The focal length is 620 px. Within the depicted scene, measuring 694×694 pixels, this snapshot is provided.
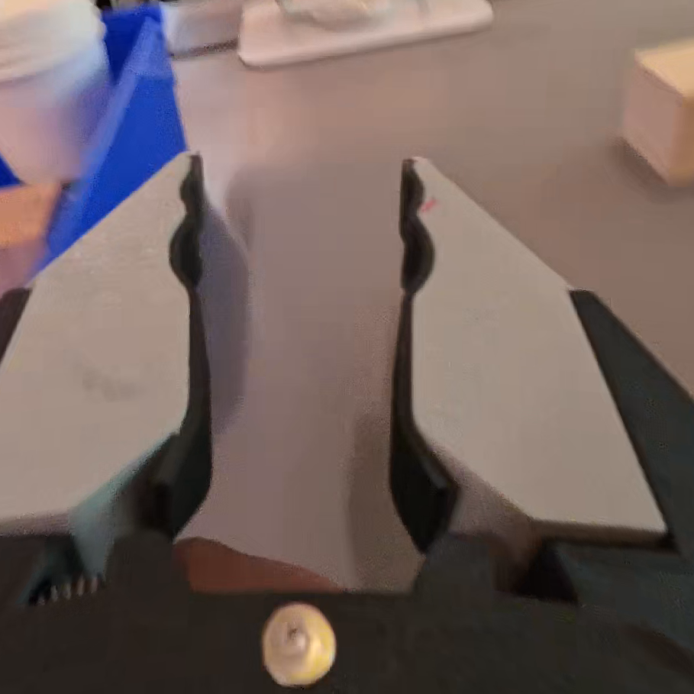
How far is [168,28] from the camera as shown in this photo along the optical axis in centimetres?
59.2

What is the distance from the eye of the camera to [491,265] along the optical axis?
0.325ft

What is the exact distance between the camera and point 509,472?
7.3 cm

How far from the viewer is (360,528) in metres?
0.23

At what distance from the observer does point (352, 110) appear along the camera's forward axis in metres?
0.42

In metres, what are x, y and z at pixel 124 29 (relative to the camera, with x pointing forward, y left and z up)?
(0.343, 0.140, 0.200)

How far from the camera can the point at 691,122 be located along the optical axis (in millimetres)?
298

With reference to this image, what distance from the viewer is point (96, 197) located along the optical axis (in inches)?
8.62

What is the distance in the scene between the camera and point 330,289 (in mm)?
307

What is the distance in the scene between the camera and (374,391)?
267 mm

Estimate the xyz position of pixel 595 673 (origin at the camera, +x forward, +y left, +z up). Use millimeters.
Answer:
(56, -19, -24)
